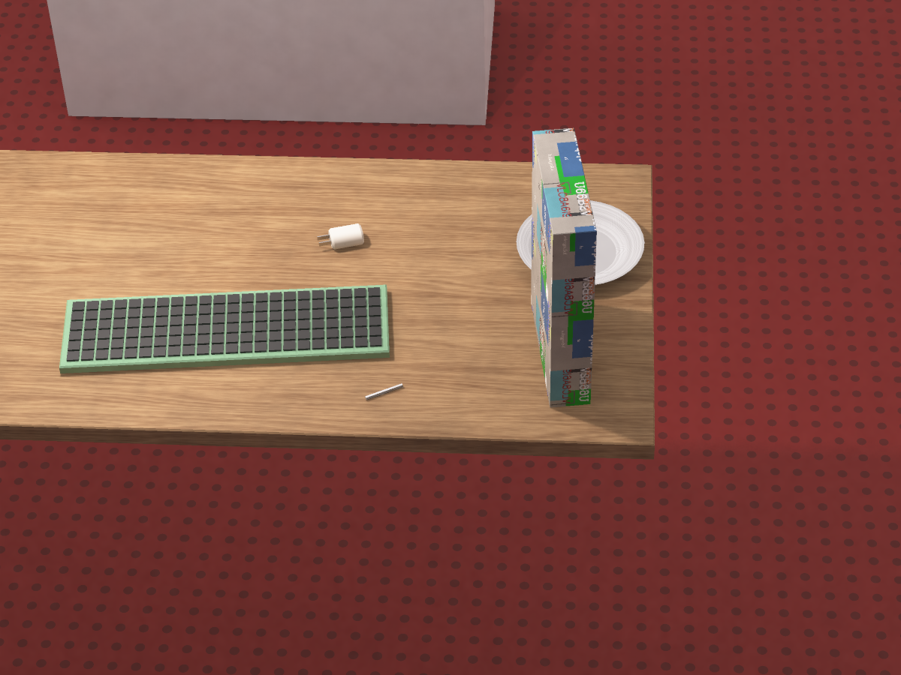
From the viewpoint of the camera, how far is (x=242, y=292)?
291.6cm

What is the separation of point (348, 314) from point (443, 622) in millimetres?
805

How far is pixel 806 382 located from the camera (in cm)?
386.7

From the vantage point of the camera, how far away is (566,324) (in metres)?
2.666

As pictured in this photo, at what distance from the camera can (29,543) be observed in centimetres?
363.7

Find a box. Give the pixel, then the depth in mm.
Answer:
(562, 266), 2596 mm

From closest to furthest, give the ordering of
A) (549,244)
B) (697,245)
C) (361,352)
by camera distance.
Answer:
(549,244) → (361,352) → (697,245)

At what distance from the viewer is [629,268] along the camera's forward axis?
9.589ft

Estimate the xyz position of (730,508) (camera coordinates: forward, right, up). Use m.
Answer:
(3.659, 0.477, -0.292)

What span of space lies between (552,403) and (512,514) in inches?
36.29

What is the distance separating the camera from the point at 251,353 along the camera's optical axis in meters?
2.832

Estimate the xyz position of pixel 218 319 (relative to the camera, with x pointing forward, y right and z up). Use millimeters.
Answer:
(2875, -310, 25)

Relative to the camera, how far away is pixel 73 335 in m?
2.859

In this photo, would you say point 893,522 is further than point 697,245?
No

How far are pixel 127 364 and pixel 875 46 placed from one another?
228.4cm

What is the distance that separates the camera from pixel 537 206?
8.881 ft

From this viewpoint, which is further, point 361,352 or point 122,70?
point 122,70

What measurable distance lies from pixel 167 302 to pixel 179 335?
6.5cm

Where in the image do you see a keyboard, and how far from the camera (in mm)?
(225, 328), 2866 mm
